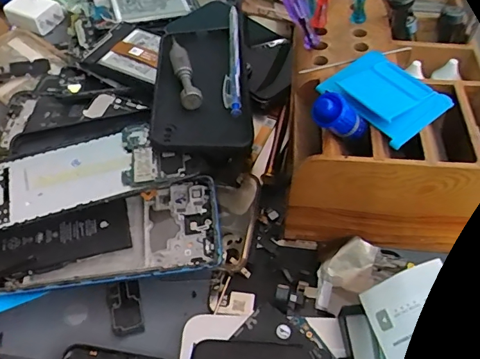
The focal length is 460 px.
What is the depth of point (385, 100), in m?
0.293
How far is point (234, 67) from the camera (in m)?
0.398
